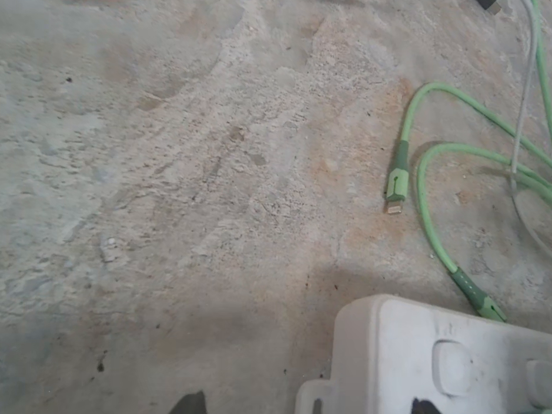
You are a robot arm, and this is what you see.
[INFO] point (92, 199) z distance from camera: 13.6cm
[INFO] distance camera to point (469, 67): 23.7cm
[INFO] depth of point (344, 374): 12.9cm
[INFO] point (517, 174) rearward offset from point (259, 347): 7.4cm
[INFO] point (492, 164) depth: 21.6cm
